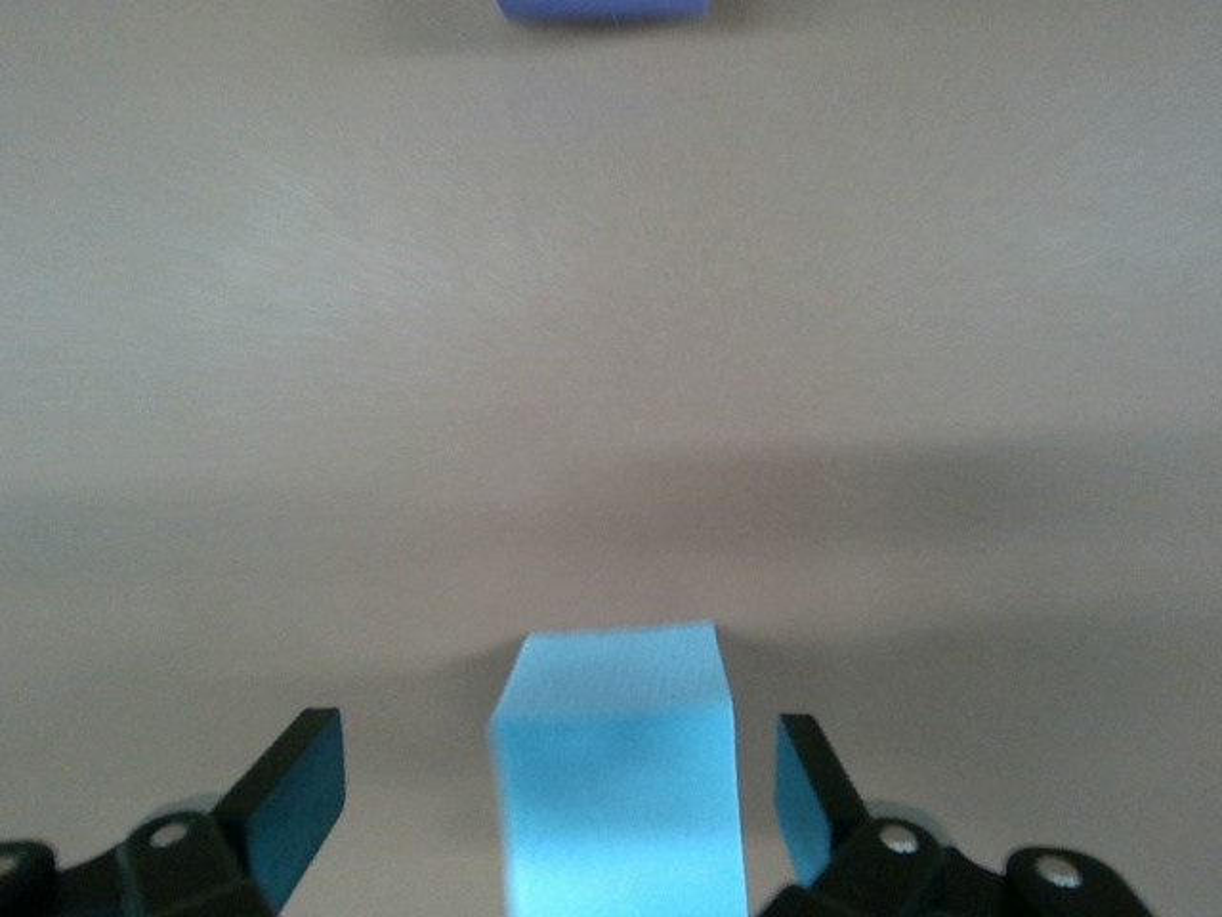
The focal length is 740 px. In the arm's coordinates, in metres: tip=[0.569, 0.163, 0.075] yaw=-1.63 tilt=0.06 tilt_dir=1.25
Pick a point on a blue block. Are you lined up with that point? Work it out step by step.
Blue block: at (615, 765)
Spot straight below the gripper: (573, 705)
Offset right in the picture ~ 0.011 m
Offset up in the picture ~ -0.011 m
Picture right, in the arm's axes = (cos(yaw), sin(yaw)) = (cos(-1.63), sin(-1.63)) = (-0.059, -0.998)
Picture up, in the arm's axes = (-sin(yaw), cos(yaw)) = (0.998, -0.059)
Move = offset right * picture right + offset up * picture up = 0.011 * (-0.059, -0.998) + (-0.011) * (0.998, -0.059) = (-0.012, -0.010) m
New position = tip + move = (0.569, 0.163) + (-0.012, -0.010) = (0.557, 0.153) m
Length of the move = sqrt((-0.012)**2 + (-0.010)**2) = 0.016 m
Lined up (within 0.02 m)? 0.016 < 0.02, so yes
